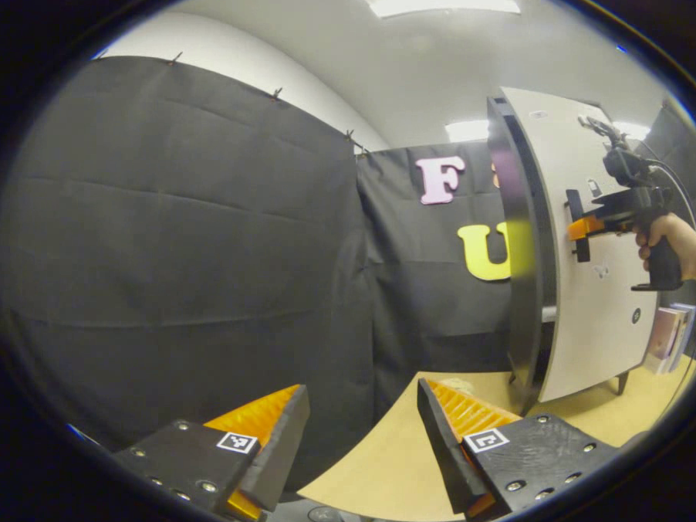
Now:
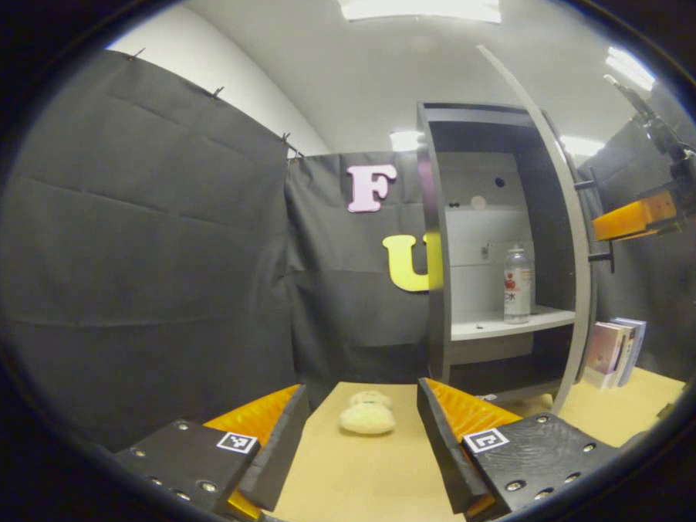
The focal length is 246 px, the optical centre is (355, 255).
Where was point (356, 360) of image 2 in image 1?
[434, 349]
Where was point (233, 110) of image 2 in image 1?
[296, 110]
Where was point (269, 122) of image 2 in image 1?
[332, 120]
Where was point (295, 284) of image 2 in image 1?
[375, 276]
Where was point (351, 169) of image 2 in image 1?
[420, 162]
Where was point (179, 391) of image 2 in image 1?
[259, 384]
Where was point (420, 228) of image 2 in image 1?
[496, 217]
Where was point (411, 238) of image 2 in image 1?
[485, 228]
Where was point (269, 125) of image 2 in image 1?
[333, 123]
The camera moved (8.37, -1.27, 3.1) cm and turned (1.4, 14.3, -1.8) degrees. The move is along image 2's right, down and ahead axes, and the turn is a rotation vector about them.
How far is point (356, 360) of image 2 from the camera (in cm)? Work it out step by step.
In image 1: (434, 349)
Lens distortion: too large to triangulate
Depth ≈ 105.0 cm
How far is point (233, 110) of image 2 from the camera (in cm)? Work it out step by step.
In image 1: (296, 110)
Lens distortion: too large to triangulate
Depth ≈ 92.8 cm
